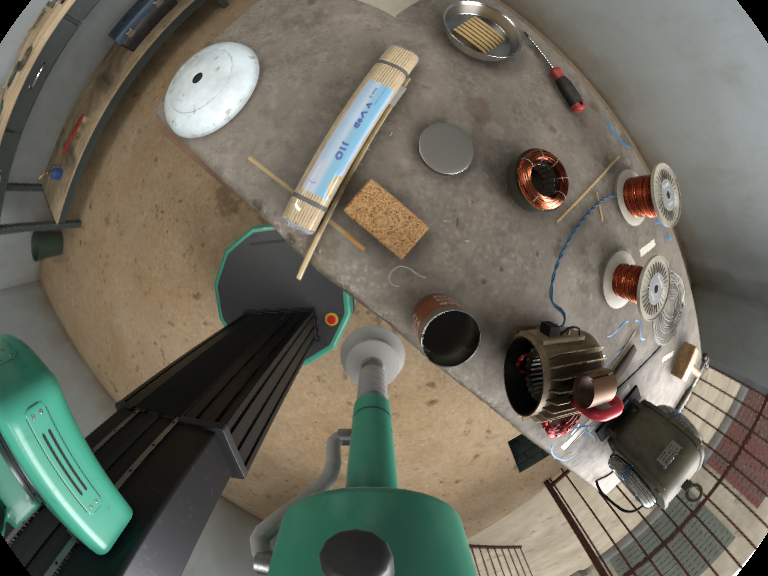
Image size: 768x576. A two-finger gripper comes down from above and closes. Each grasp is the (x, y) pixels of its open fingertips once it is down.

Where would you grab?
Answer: [[367, 240], [403, 198]]

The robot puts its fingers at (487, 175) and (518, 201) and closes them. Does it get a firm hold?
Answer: No

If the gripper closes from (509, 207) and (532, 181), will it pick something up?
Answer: Yes

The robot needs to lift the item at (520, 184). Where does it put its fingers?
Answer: [[504, 201], [537, 185]]

